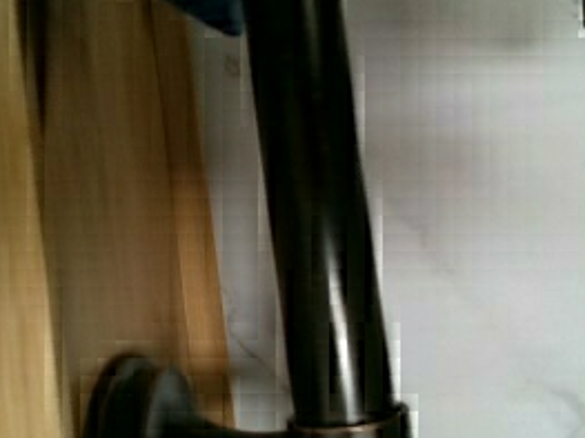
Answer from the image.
Looking at this photo, what's the depth of the surface at <370, 47>?
About 23 cm
How far into the scene is the bar at <312, 227>, counting from the camera?
About 14 cm
How far back from the lens is the surface at <394, 36>?
About 23 cm
The surface at <319, 305> or the surface at <550, 85>: which one is farther away from the camera?
The surface at <550, 85>
Report the point-to-point distance between the surface at <310, 5> and the wood panel at <119, 227>.
About 6 cm
How much distance separates the camera from the wood panel at <119, 227>?
About 15 cm
How far is the surface at <310, 5> from me, looking through this camera?
About 14 cm
